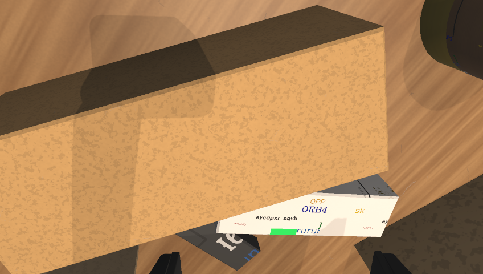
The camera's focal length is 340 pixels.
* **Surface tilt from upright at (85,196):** 90°
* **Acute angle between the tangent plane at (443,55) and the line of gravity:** 0°
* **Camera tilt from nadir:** 29°
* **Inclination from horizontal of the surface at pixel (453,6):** 88°
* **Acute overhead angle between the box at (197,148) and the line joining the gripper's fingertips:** 13°
